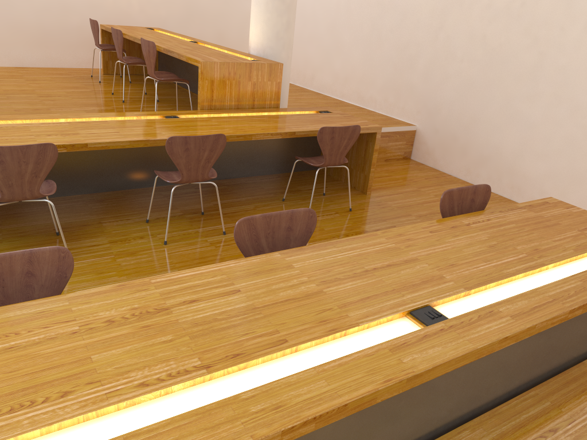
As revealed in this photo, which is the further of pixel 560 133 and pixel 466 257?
pixel 560 133

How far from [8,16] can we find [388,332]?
664 centimetres

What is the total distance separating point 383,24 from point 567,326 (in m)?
4.70

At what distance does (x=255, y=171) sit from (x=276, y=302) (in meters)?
3.07

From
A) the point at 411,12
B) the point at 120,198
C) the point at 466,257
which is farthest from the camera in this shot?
the point at 411,12

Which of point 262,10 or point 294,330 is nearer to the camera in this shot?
point 294,330

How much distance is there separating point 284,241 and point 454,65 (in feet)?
12.2

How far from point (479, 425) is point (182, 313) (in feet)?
3.33

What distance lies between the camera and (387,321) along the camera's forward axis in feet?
5.28

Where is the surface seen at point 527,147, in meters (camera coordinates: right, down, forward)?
(2.07, -0.64, 4.50)

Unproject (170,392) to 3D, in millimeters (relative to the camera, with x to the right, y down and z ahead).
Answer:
(-298, 419, 1233)

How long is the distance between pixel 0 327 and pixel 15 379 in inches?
9.1

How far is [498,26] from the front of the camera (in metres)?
4.57

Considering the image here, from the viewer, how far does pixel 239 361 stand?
1335 mm

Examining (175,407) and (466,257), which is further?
(466,257)

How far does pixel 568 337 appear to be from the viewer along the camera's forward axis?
187cm

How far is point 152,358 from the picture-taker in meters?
1.31

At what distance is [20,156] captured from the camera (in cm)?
255

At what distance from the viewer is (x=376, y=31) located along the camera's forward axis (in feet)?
19.2

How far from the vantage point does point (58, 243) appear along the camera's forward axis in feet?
10.1

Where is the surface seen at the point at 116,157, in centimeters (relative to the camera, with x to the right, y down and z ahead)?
(-134, -47, 386)

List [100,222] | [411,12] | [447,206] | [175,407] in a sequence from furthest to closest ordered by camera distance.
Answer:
[411,12]
[100,222]
[447,206]
[175,407]

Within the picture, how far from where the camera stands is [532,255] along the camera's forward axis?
2.14 metres
